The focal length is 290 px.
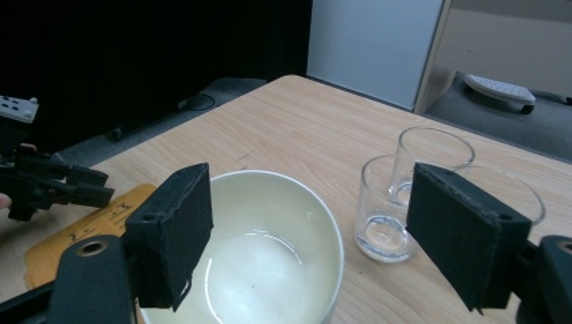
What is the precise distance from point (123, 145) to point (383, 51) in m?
1.431

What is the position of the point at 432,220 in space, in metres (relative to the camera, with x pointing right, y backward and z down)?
(0.043, -0.085, 0.017)

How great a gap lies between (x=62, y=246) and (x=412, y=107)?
63.79 inches

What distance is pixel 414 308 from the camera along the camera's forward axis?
10.12 inches

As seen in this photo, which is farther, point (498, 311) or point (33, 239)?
point (33, 239)

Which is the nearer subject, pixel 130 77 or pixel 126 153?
pixel 126 153

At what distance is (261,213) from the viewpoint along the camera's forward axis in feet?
0.755

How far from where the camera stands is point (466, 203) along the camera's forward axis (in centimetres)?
7.2

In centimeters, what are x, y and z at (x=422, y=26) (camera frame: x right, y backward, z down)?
(64.0, -135.2, -63.0)

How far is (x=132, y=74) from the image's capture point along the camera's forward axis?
132.2 cm

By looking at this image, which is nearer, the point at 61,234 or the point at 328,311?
the point at 328,311

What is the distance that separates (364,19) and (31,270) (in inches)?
63.70

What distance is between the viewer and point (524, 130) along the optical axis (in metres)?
1.506

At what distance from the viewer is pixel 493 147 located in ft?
1.440

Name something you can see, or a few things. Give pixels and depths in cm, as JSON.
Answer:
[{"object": "bowl", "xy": [270, 250], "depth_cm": 23.1}]

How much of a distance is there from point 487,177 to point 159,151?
416 mm

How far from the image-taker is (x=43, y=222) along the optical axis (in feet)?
1.116

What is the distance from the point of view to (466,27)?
4.094 ft
